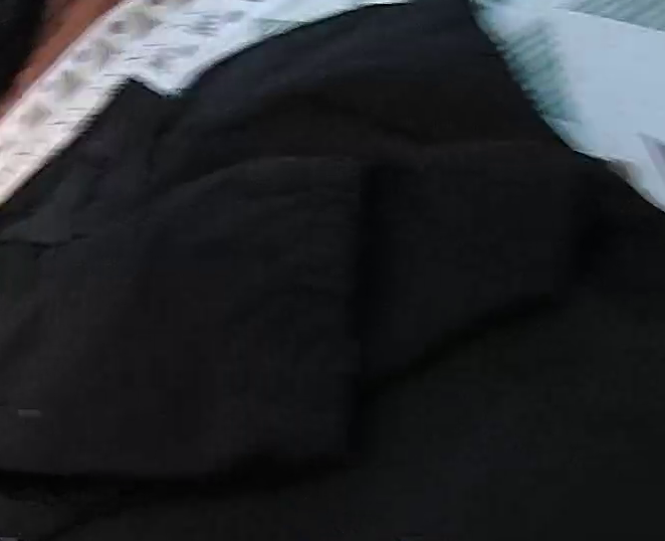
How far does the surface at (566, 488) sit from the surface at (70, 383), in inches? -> Roughly 8.3 inches in a straight line.
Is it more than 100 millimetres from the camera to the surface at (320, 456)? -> Yes
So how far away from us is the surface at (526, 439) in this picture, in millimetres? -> 158 millimetres, roughly.
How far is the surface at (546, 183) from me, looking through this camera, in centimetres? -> Estimated at 17.8 centimetres.
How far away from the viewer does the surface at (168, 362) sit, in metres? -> About 0.234 metres from the camera.
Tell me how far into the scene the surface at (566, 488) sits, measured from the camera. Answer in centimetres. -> About 14.4 centimetres.
